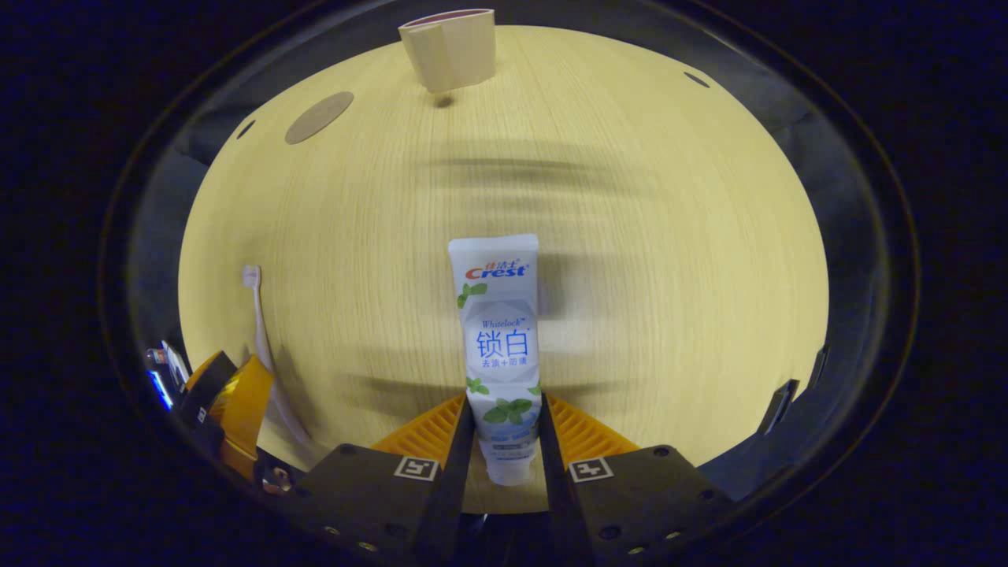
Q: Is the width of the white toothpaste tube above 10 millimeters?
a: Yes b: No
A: a
